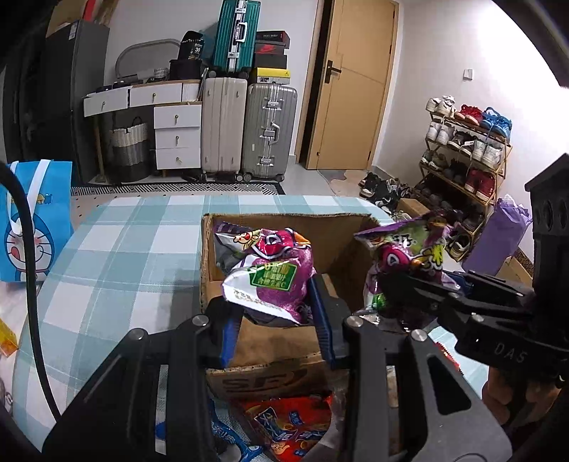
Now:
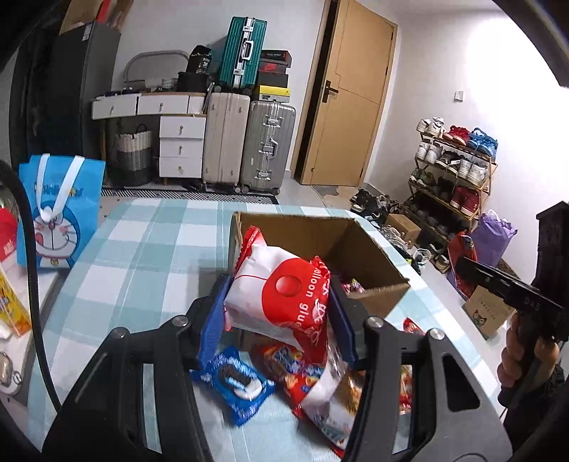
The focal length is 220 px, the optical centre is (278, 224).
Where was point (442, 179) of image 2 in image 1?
[455, 161]
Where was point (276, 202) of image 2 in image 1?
[281, 189]
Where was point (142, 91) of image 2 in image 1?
[133, 83]
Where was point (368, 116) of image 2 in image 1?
[374, 97]
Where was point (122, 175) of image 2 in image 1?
[118, 171]
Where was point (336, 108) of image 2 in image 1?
[340, 89]
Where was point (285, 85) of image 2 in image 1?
[284, 66]
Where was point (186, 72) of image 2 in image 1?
[178, 59]
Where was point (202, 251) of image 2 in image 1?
[180, 259]
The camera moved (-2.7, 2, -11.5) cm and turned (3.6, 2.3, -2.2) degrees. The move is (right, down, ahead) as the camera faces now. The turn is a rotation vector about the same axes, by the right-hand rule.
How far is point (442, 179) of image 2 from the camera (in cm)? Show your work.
Same point in image 1: (455, 161)
Lens distortion: too large to triangulate
Depth ≈ 163.6 cm
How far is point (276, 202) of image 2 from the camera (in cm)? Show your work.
Same point in image 1: (281, 189)
Lens distortion: small
With the camera's turn undone = (281, 189) rotated by (-3.6, -2.3, 2.2) degrees = (273, 203)
Disparity in x = 273 - 276 = -3 px, too small to triangulate
Depth ≈ 191.8 cm
